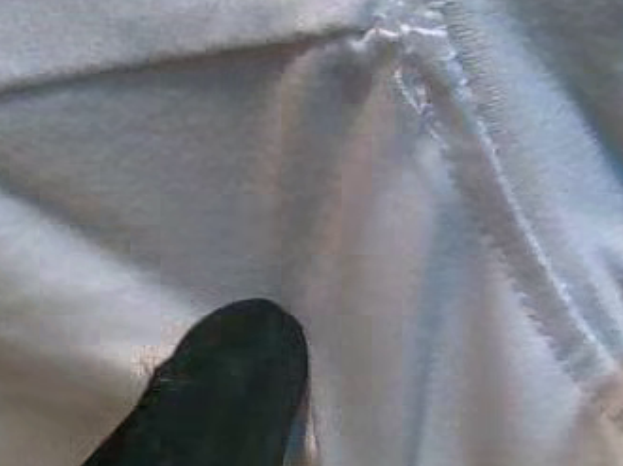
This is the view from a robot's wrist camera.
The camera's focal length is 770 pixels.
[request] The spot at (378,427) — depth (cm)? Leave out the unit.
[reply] 10.3
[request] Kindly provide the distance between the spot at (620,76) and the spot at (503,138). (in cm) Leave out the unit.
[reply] 1.8
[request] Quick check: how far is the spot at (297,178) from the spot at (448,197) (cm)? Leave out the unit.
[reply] 1.9
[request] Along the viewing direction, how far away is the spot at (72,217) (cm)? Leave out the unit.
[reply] 11.1
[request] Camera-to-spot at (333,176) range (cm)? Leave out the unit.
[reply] 9.7
